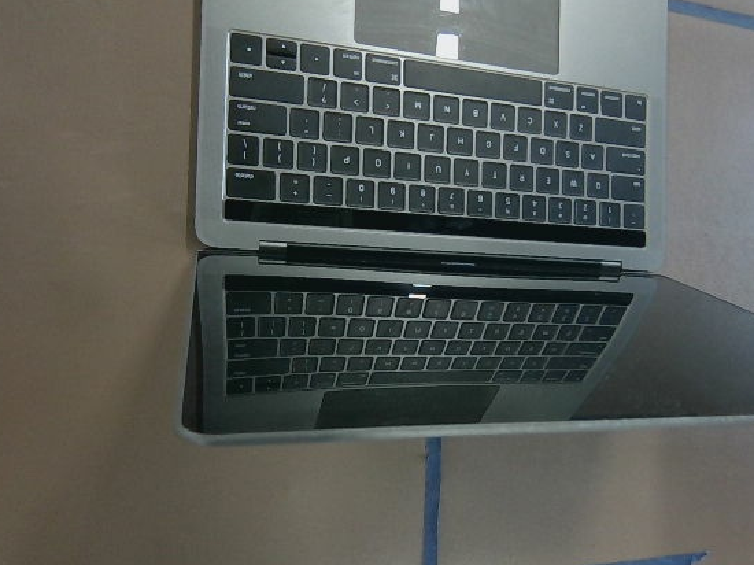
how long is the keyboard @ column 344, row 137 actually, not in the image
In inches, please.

about 10.7 inches

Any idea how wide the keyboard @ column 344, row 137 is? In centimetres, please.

about 10.3 centimetres

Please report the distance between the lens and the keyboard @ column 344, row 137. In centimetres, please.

about 36.9 centimetres

